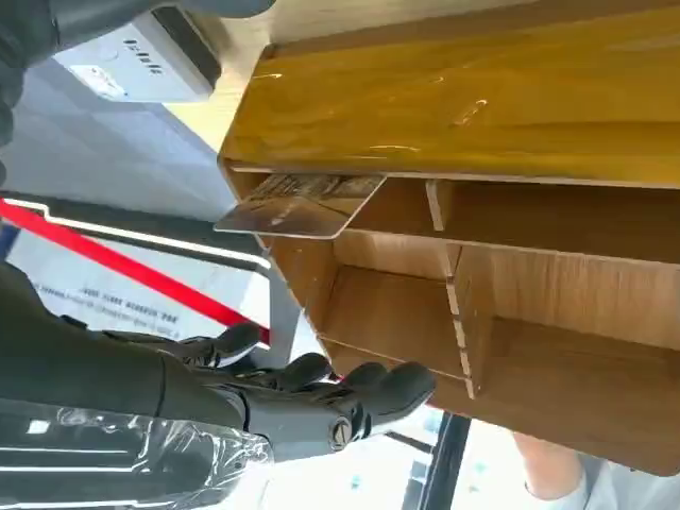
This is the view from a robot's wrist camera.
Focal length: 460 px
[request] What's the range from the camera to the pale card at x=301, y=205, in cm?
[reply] 16.7 cm
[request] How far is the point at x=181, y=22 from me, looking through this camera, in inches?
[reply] 8.5 in
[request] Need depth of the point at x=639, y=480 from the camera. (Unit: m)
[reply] 0.740 m
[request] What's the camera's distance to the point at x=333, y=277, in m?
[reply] 0.302 m
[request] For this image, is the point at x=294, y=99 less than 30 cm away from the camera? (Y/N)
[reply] Y
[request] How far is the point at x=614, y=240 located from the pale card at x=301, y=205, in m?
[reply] 0.104 m
